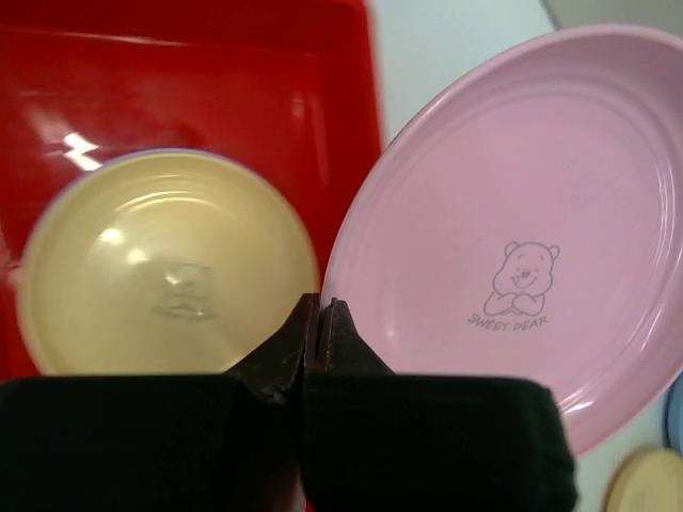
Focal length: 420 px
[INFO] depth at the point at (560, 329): 19.6 centimeters
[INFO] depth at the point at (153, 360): 31.1 centimeters
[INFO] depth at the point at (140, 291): 30.6 centimeters
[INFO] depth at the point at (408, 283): 16.1 centimeters
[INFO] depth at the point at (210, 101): 34.0 centimeters
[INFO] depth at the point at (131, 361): 30.4 centimeters
